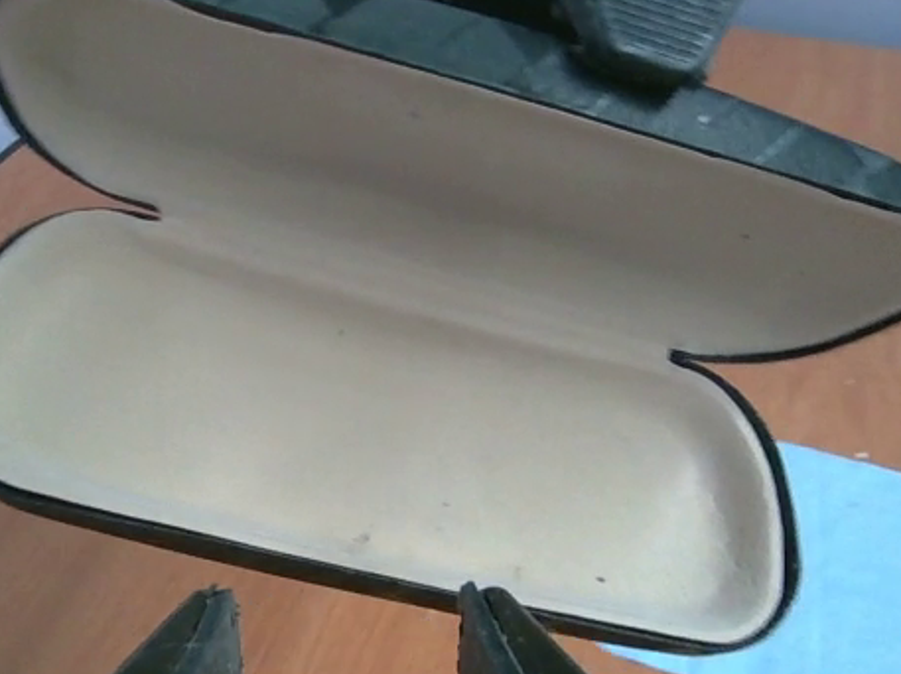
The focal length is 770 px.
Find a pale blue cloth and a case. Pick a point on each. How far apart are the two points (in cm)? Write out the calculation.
Pale blue cloth: at (862, 659), depth ≈ 31.2 cm
Case: at (407, 284), depth ≈ 16.2 cm
Difference in the image plane ≈ 24.4 cm
Depth difference = 31.2 - 16.2 = 15.0 cm
Straight-line distance = sqrt(difference in the image plane^2 + depth difference^2) = sqrt(24.4^2 + 15.0^2) = 28.6 cm
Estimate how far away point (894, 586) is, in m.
0.331
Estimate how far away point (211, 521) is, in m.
0.122
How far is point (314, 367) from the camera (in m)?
0.156
